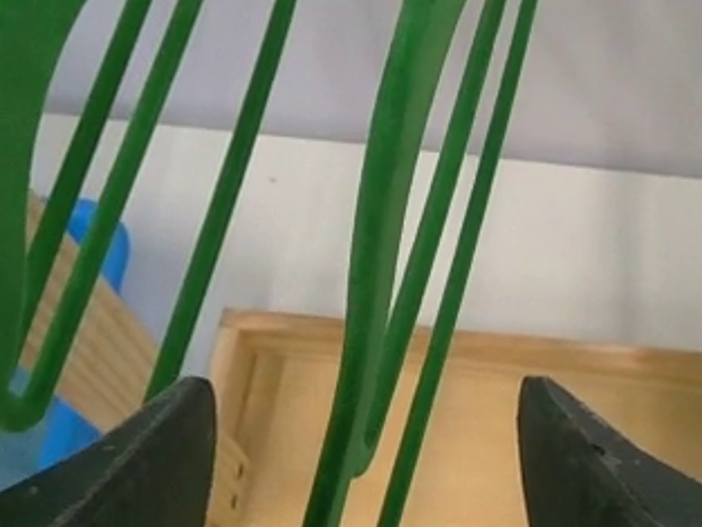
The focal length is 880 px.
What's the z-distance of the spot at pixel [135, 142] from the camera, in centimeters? It's 23.0 centimeters away.
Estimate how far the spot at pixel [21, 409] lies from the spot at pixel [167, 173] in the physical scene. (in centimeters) The distance is about 58.0 centimeters.
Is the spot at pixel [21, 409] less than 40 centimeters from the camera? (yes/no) yes
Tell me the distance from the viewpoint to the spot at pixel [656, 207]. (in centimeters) About 68.4 centimeters.
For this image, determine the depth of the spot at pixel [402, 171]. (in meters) I'd say 0.161 meters.
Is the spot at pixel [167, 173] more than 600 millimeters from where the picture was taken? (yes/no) yes
